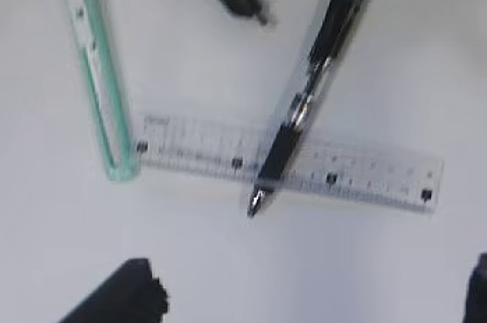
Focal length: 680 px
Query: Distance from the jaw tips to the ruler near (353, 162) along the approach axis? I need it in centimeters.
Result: 21.9
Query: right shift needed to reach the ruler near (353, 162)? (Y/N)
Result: Y
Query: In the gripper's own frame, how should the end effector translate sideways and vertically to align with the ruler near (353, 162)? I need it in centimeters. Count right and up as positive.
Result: 2.8, -8.9
